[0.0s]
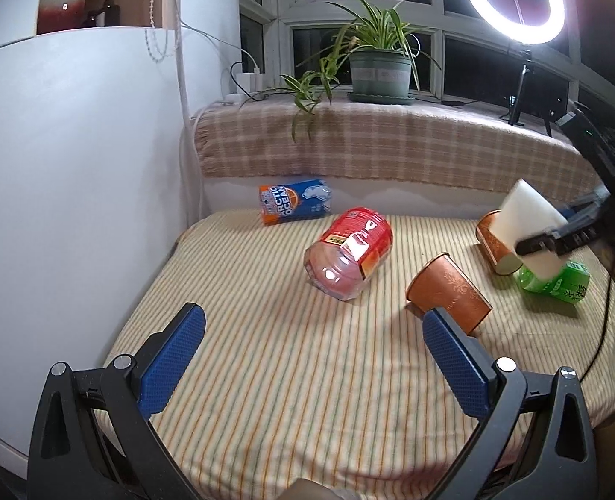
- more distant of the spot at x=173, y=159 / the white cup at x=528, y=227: The spot at x=173, y=159
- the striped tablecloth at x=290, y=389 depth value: 22 centimeters
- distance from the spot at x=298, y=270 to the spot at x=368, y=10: 52 centimeters
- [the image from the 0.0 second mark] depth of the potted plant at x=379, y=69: 40 centimeters
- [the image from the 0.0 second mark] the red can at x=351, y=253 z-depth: 26 centimeters
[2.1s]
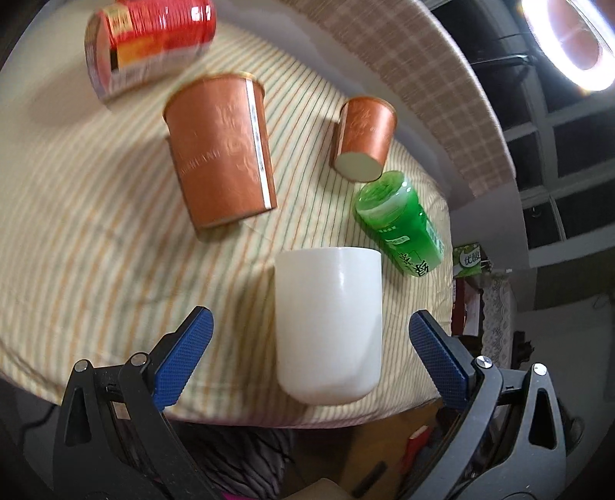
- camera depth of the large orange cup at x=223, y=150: 11 centimeters
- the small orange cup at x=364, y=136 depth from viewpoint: 21 centimeters
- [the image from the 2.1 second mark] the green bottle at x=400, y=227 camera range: 22 centimeters
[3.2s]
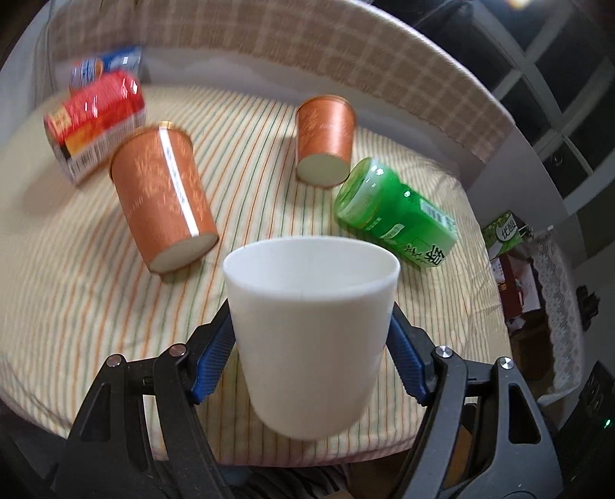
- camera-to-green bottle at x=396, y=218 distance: 19 centimeters
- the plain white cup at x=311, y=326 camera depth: 7 centimeters
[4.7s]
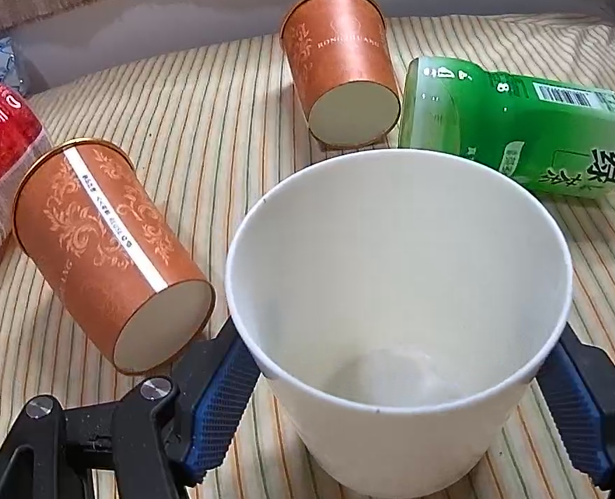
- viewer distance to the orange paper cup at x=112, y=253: 14 centimeters
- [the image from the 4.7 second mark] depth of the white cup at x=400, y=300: 14 centimeters
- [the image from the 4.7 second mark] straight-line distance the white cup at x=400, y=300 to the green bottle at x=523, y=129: 10 centimeters
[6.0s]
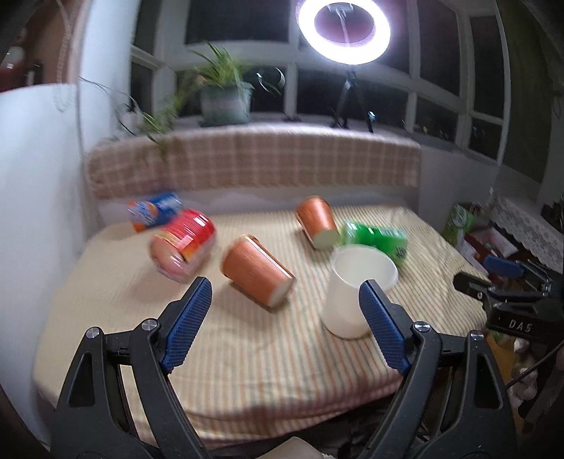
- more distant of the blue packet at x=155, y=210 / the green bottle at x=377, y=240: The blue packet
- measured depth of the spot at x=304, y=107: 110 centimeters
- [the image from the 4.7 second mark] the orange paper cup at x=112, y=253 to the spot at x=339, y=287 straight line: 8 centimeters
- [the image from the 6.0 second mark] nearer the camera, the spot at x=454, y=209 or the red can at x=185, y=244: The red can at x=185, y=244
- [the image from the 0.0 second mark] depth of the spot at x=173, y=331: 8 centimeters
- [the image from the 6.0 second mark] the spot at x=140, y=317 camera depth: 23 centimeters
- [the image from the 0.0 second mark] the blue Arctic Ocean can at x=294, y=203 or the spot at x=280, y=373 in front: The spot at x=280, y=373
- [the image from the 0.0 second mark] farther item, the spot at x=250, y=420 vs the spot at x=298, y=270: The spot at x=298, y=270
